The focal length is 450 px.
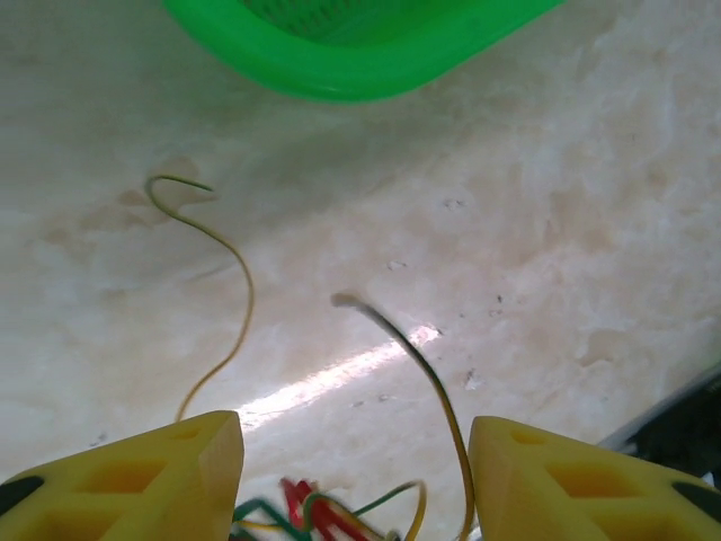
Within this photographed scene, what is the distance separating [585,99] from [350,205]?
0.586 ft

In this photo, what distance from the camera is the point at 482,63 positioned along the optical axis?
262mm

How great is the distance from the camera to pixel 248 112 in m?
0.222

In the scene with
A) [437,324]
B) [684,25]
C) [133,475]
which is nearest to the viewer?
[133,475]

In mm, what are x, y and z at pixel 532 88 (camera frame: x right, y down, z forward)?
(113, -117, 276)

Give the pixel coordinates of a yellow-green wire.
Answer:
[429,370]

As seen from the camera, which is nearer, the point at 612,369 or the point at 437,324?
the point at 437,324

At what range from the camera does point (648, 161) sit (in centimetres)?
31.6

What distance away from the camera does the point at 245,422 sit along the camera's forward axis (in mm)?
243

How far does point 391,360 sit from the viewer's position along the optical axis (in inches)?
10.53

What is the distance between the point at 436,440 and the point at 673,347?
8.52 inches

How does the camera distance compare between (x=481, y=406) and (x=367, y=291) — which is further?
(x=481, y=406)

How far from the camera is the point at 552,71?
279 millimetres

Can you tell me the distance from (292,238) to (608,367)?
0.845ft

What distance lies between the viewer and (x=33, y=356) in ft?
0.673

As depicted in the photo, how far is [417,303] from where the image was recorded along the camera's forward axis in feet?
0.881

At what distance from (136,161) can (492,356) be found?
0.780 ft

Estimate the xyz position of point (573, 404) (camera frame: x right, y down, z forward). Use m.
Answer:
(0.162, 0.095, 0.322)

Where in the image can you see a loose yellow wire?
(251,294)
